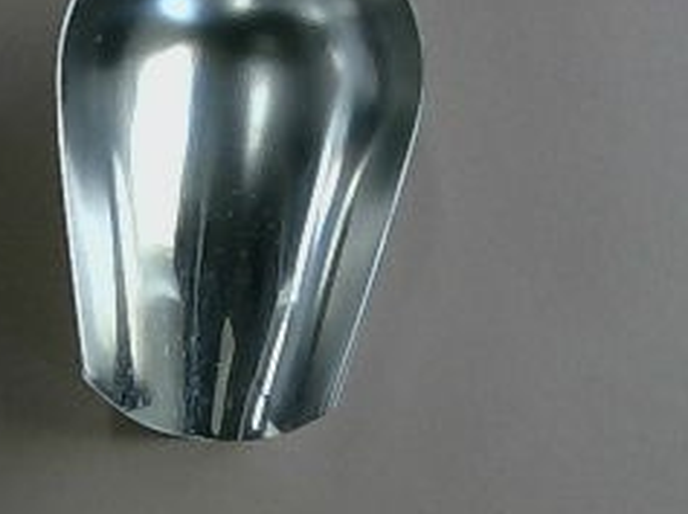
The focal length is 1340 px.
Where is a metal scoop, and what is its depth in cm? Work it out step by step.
Pixel: (242, 39)
Endpoints: (65, 29), (416, 29)
Span in the image = 416 - 65 = 351 px
Real span ≈ 9.3 cm
Distance = focal length * real span / span in the image = 1340 * 9.3 / 351 = 35.5 cm
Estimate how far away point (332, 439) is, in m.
0.384
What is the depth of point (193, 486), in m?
0.383
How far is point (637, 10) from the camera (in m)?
0.396
